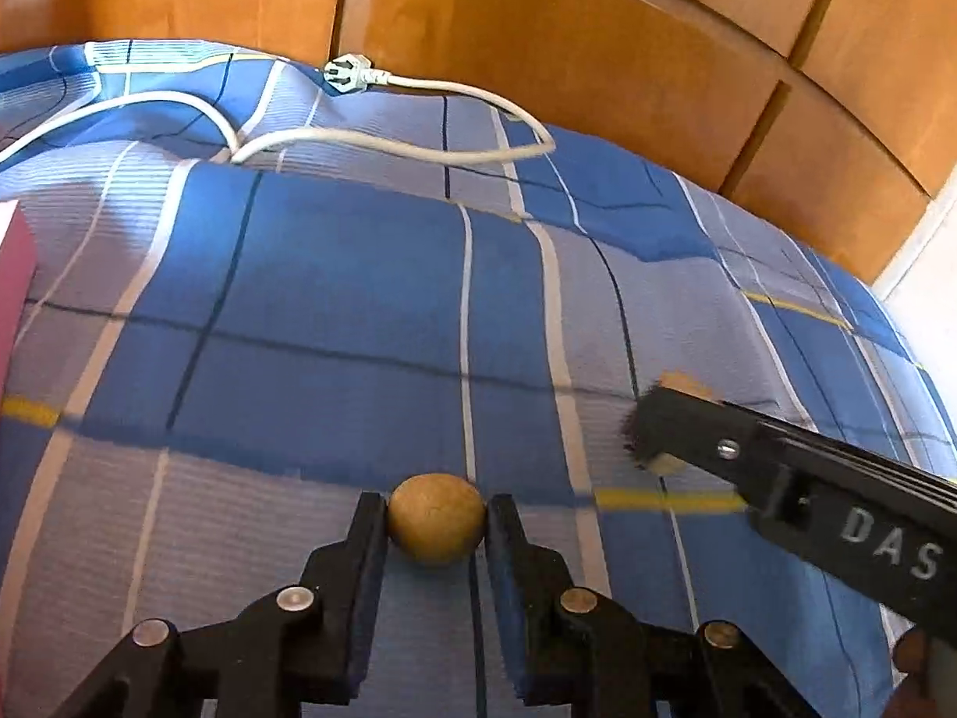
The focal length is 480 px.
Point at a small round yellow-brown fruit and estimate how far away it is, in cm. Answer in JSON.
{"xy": [435, 512], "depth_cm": 10.8}
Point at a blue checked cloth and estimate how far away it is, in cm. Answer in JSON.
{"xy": [240, 350], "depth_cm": 15.8}
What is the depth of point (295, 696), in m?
0.06
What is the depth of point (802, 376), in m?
0.24
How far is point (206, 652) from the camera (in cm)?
6.7
